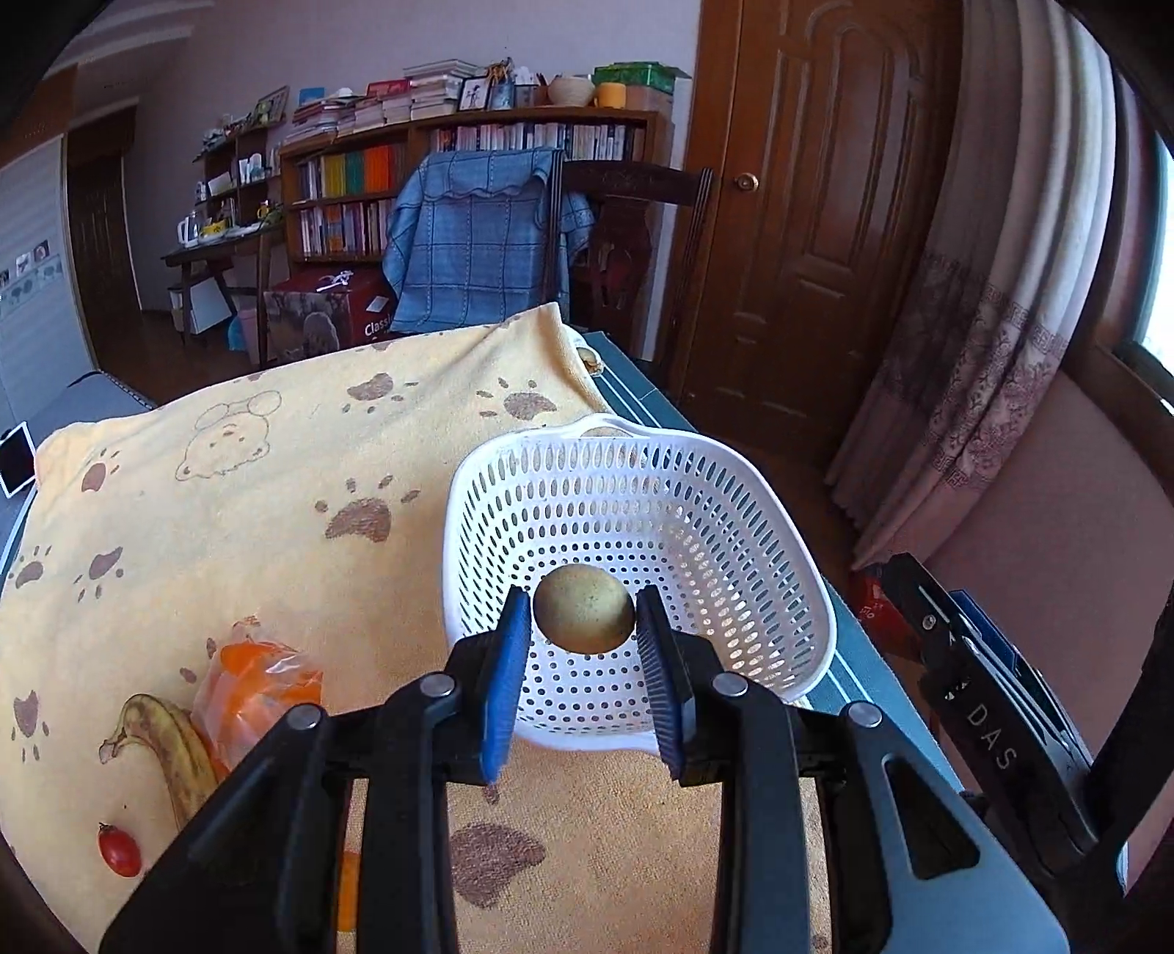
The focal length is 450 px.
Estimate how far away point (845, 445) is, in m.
1.298
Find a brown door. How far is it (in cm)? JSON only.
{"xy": [808, 206], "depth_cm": 105.4}
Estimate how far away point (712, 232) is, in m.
1.222
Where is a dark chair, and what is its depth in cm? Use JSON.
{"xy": [632, 221], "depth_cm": 99.3}
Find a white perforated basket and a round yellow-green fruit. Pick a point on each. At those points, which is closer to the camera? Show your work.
White perforated basket: at (734, 514), depth ~ 24.5 cm
Round yellow-green fruit: at (584, 615), depth ~ 11.1 cm
Depths: 11.1 < 24.5
Closer to the camera: round yellow-green fruit
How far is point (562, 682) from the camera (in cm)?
20.9
